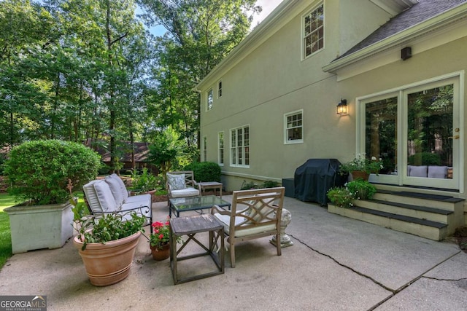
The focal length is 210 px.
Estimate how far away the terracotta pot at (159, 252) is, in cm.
285.7
